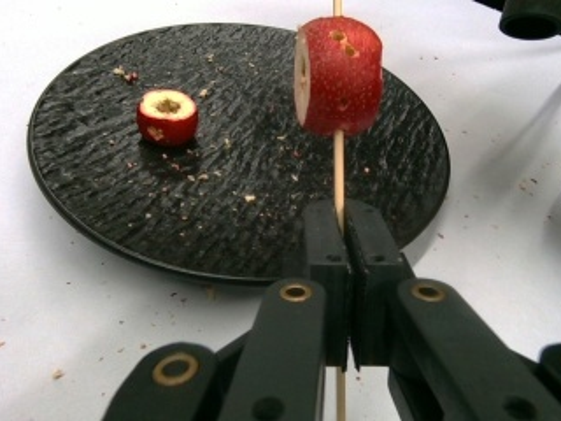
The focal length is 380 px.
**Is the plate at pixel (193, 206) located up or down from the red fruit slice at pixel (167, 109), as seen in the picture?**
down

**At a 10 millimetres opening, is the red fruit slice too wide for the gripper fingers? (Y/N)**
Y

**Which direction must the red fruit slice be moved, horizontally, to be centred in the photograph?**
right

